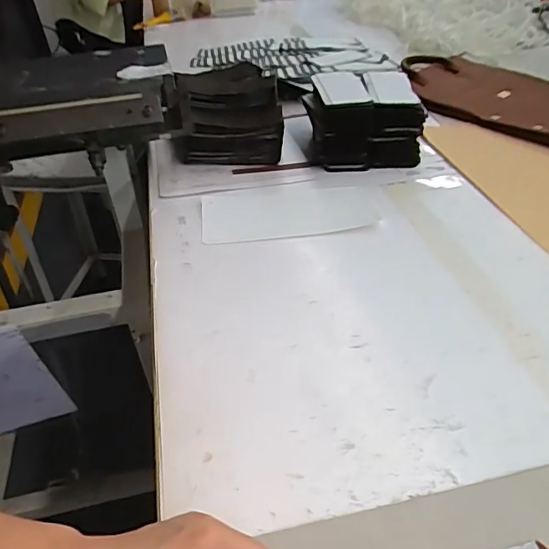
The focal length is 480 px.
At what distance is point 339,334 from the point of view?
1.562 feet

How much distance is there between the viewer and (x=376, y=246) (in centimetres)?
58.2

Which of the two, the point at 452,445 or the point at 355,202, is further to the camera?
the point at 355,202

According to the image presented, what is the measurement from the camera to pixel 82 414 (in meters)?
1.126

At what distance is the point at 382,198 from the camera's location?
2.142 ft

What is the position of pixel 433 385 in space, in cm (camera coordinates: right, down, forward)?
(14.0, 9.8, 42.3)

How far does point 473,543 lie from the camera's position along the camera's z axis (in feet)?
1.052

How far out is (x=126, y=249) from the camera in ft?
2.637

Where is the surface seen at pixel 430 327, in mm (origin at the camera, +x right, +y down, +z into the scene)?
(155, 52, 474)

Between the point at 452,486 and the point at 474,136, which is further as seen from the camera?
the point at 474,136

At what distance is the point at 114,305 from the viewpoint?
0.684m

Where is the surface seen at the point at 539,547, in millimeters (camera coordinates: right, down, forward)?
(175, 181, 317)

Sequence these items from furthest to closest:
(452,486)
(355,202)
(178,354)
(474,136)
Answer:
(474,136)
(355,202)
(178,354)
(452,486)

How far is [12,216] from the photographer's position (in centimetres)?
76.3

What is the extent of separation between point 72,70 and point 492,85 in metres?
0.738

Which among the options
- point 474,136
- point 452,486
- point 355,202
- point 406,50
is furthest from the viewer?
point 406,50

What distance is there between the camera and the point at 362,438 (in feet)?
1.270

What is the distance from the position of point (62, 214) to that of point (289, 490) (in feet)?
4.302

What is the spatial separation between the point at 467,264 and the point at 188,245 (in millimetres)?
333

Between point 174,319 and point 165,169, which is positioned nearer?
point 174,319

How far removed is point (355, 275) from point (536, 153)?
1.316 feet

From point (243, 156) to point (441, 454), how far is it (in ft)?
1.682

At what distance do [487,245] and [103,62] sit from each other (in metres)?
0.629
